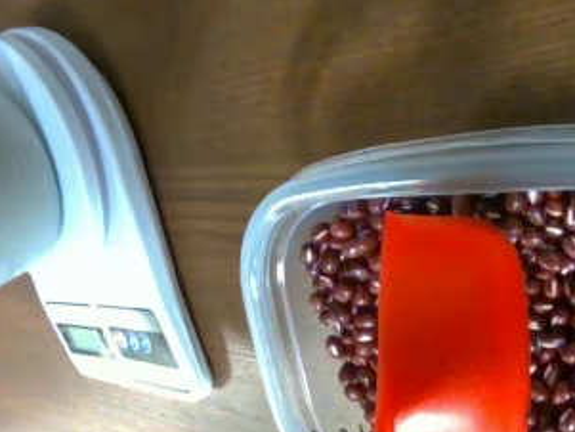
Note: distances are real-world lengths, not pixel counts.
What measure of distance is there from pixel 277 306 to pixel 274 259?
1.6 centimetres

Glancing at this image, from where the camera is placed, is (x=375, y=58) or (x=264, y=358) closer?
(x=264, y=358)

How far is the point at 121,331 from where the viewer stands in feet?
1.302

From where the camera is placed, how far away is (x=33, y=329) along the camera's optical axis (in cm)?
55.8

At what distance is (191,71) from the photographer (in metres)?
0.311

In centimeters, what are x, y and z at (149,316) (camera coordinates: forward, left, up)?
(36.2, 7.5, -5.7)

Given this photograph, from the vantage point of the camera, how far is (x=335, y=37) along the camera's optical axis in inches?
9.54

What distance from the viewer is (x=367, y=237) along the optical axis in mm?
184

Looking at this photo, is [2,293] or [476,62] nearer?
[476,62]

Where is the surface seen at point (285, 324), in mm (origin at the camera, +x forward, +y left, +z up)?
(201, 0, -35)

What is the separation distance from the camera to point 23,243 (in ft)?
1.100

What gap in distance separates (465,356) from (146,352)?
311mm

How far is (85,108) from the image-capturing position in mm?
340

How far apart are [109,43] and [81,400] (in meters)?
0.308

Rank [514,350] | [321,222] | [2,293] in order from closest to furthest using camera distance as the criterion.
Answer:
[514,350] → [321,222] → [2,293]

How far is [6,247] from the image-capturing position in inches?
12.88

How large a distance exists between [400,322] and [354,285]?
0.300ft

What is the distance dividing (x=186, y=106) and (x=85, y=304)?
16.6cm

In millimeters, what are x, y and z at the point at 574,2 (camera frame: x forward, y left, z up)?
(174, -84, 63)

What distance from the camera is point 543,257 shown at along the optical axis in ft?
0.511

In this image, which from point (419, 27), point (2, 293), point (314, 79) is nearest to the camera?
point (419, 27)

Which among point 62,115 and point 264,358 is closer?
point 264,358
